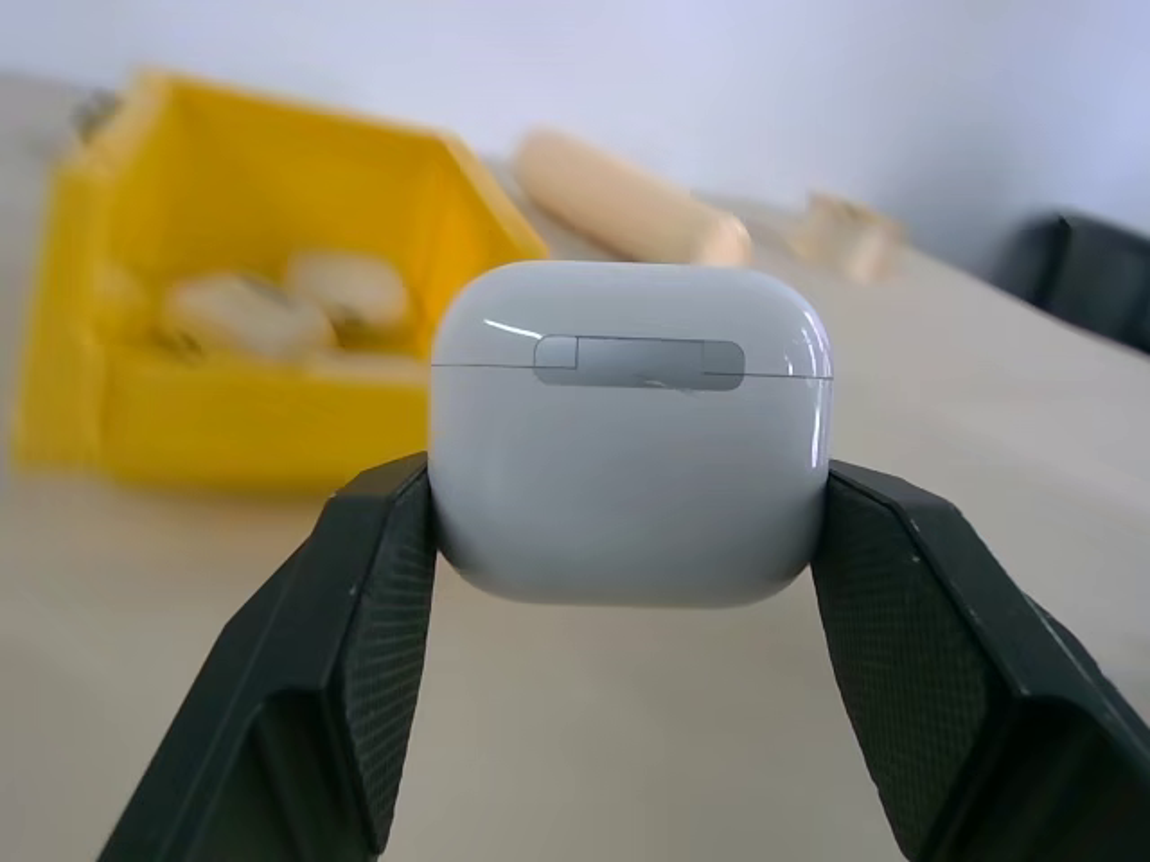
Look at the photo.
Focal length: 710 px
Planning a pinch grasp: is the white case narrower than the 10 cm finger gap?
yes
